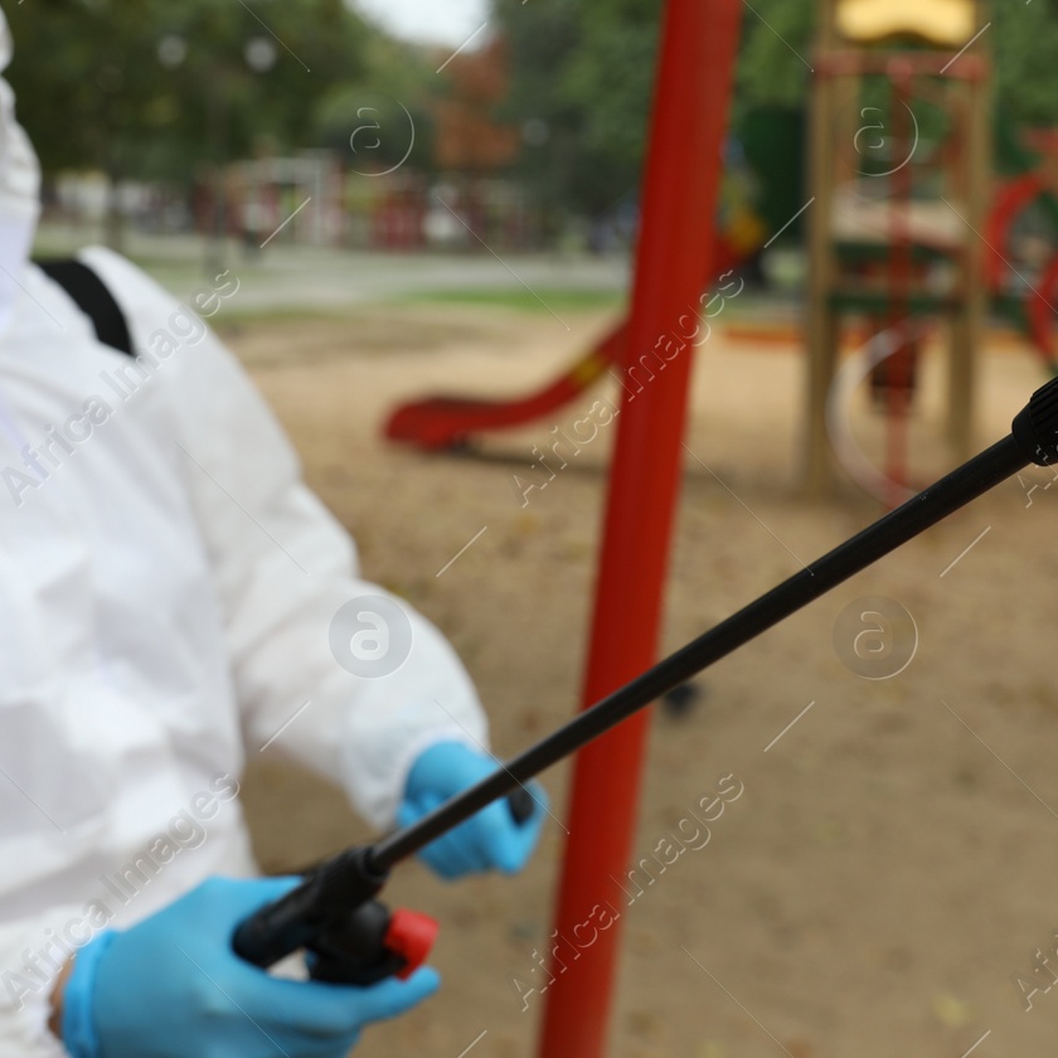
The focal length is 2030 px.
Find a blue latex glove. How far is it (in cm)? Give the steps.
Location: (481, 826)
Endpoints: (417, 761), (519, 869)
Size in the image = sqrt((519 - 417)^2 + (869 - 761)^2) = 149 px
True size ≈ 9.6 cm
Distance = focal length * true size / size in the image = 2030 * 9.6 / 149 = 130.8 cm
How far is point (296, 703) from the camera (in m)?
1.37
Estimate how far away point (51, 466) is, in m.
1.30
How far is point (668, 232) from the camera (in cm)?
122.5
